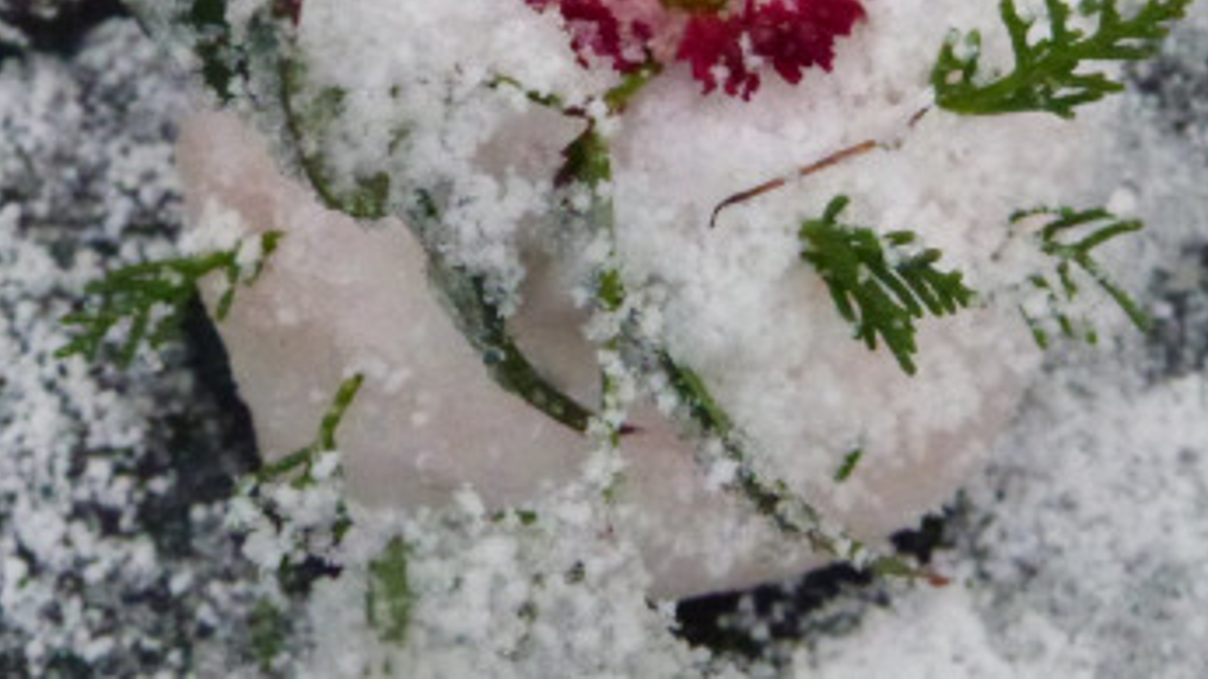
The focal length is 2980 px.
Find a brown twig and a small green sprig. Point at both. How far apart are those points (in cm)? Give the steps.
Brown twig: pixel (810, 169), depth ≈ 27.2 cm
Small green sprig: pixel (1055, 57), depth ≈ 26.4 cm
Difference in the image plane ≈ 2.4 cm
Depth difference = 27.2 − 26.4 = 0.8 cm
Distance = √(difference in the image plane² + depth difference²) = √(2.4² + 0.8²) = 2.5 cm
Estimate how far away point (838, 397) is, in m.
0.292
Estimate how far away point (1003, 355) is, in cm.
30.8
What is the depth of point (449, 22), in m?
0.272
